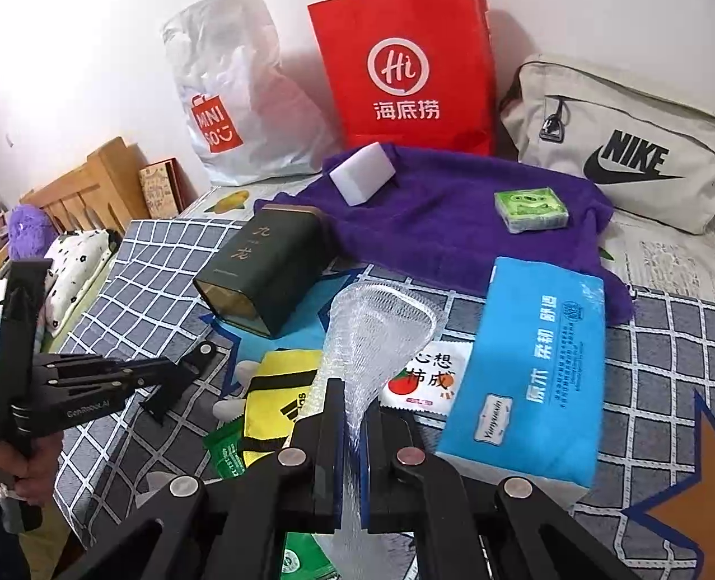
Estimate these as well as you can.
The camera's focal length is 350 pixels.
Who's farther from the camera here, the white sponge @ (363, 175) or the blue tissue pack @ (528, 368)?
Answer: the white sponge
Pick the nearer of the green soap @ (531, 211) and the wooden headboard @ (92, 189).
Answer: the green soap
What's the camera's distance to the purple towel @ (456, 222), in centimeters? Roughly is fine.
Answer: 36 cm
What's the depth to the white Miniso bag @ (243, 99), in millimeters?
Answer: 413 mm
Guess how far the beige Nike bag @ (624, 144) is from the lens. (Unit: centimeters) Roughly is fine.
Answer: 29 cm
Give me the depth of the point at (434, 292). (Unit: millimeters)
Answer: 303 mm
